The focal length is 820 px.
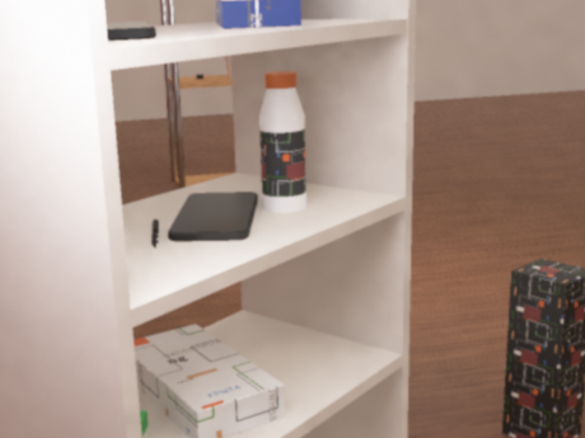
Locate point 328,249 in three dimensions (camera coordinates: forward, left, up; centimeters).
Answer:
(89.5, -3.9, -3.3)

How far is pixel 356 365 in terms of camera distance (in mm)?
845

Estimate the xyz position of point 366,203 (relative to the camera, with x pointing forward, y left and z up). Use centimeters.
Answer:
(79.9, -7.2, 1.5)

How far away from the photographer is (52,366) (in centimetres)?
59.5

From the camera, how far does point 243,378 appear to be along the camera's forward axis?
2.444 feet

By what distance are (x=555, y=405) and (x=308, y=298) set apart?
334 mm

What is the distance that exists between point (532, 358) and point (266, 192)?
17.24 inches

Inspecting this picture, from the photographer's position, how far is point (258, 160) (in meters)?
0.927

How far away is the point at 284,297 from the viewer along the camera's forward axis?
0.951m

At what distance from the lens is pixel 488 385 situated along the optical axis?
1193mm

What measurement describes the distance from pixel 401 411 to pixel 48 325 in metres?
0.440

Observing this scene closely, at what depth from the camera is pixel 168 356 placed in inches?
31.31

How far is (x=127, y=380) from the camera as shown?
21.66 inches

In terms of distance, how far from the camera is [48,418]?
615 mm

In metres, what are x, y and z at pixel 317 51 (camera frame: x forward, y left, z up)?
(0.845, -0.025, 0.172)
